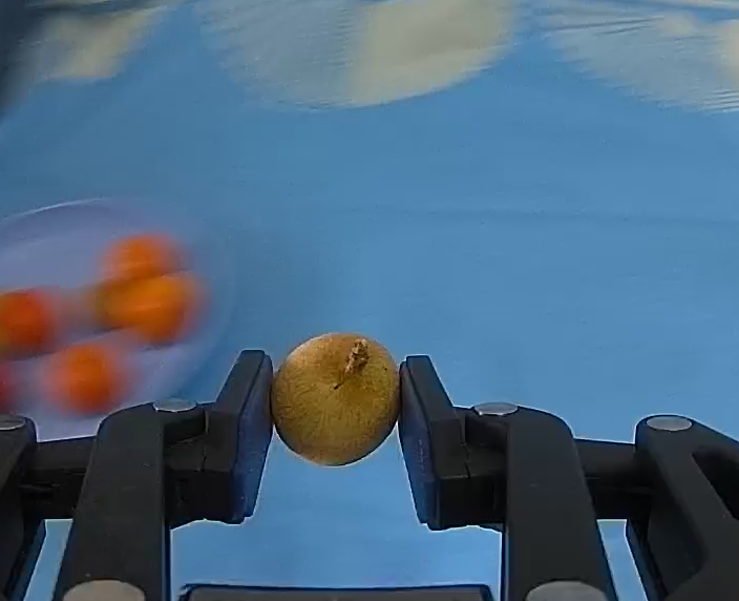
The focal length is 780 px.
From the camera's point of view, is the brownish-yellow fruit at column 334, row 400 more than 30 centimetres away? Yes or no?

No

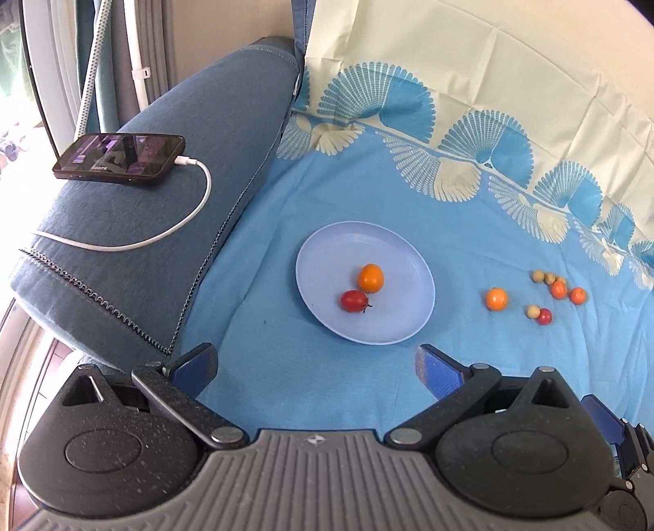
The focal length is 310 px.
From the camera's point of view, is the surface at column 343, row 406 more than 20 centimetres away? Yes or no?

Yes

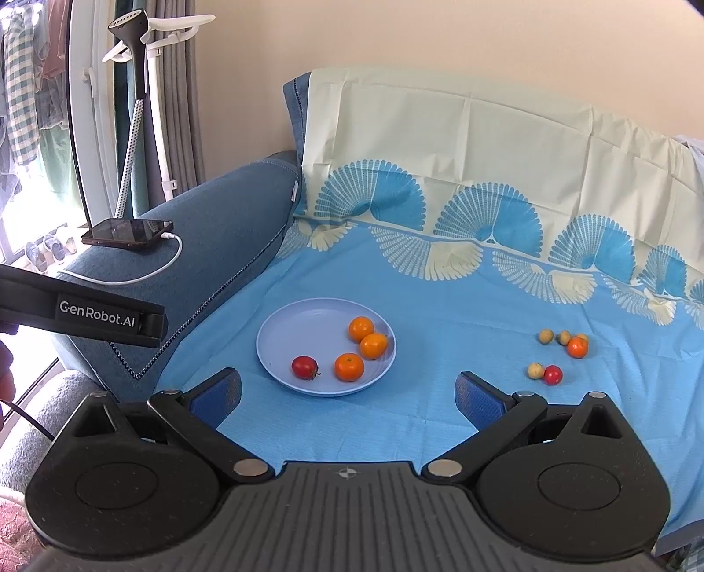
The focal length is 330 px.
From the camera's point of view, is the garment steamer at column 131, row 53 more than 20 centimetres away? Yes or no?

Yes

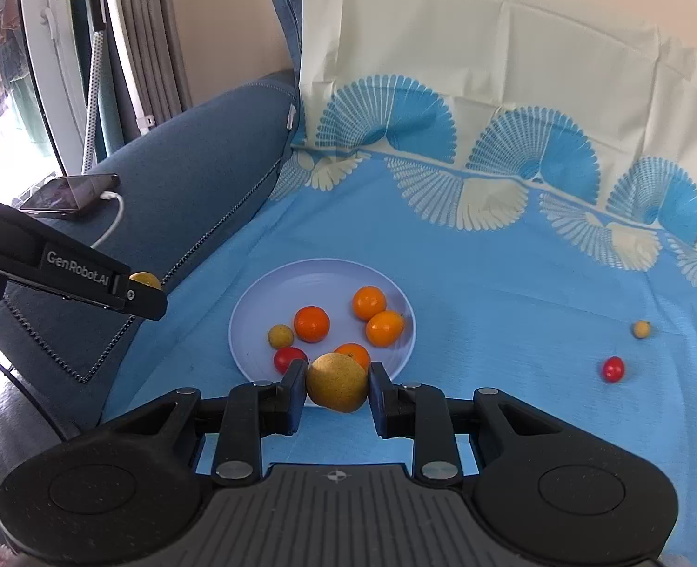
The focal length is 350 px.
From the camera's point of view, is the surface at column 448, row 257 more than 60 centimetres away? Yes or no?

No

